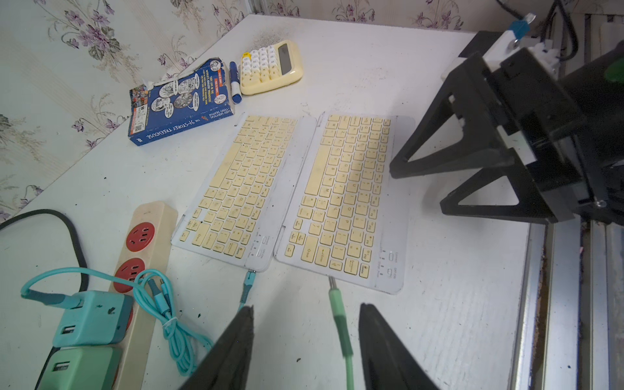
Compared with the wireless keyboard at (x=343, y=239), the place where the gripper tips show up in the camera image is lower.
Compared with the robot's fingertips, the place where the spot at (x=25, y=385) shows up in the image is lower.
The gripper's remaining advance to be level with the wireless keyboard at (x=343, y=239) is 0.15 meters.
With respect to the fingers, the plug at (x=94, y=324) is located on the left.
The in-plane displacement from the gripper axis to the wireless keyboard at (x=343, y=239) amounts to 0.04 meters to the right and 0.08 meters down.
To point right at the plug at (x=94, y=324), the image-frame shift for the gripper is down.
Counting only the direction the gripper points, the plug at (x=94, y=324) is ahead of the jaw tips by 0.06 meters.
